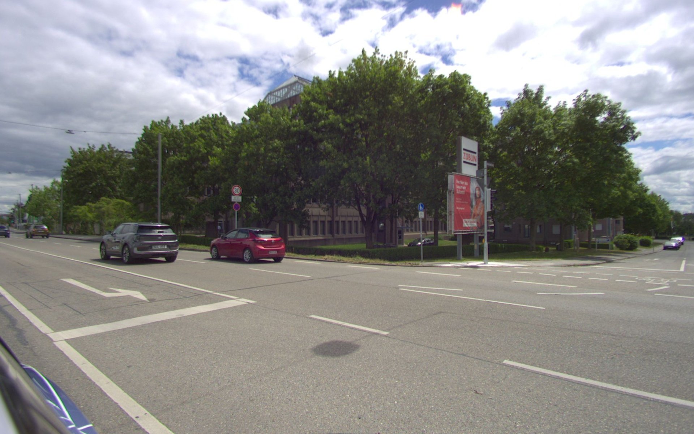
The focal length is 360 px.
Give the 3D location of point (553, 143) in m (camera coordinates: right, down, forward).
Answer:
(13.40, -4.46, 22.81)

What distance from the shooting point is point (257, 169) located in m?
27.2

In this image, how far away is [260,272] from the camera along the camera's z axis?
11.6 meters

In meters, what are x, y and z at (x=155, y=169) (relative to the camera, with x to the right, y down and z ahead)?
(-18.95, -4.55, 36.83)

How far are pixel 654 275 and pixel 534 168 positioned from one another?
571 inches

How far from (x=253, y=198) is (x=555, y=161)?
20747 millimetres

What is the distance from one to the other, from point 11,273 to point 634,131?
30906mm

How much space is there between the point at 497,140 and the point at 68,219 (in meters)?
64.0

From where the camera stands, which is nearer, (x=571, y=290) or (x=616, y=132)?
(x=571, y=290)

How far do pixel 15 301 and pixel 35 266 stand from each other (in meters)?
7.96

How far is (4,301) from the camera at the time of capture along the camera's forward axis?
695cm

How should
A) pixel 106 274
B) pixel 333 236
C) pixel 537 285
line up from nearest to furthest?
pixel 537 285 → pixel 106 274 → pixel 333 236

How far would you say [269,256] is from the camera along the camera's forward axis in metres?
13.8

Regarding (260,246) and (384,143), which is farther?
(384,143)

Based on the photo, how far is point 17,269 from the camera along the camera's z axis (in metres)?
12.3

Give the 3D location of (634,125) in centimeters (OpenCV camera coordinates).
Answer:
(1785, -533, 2200)

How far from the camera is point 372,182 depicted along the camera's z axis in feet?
78.3

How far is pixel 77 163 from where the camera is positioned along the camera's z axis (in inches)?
2286

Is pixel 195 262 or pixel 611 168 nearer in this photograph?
pixel 195 262

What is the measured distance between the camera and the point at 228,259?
51.0 ft

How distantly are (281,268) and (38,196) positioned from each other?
80.1 meters

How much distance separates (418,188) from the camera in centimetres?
2381

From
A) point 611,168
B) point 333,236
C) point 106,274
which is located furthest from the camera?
point 333,236
